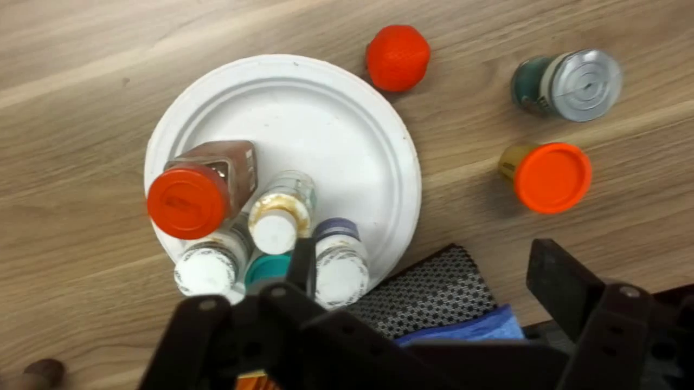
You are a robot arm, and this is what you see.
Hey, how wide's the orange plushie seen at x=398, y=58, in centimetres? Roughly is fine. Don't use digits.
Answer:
Four centimetres
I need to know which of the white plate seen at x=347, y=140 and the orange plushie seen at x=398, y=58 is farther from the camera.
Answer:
The white plate
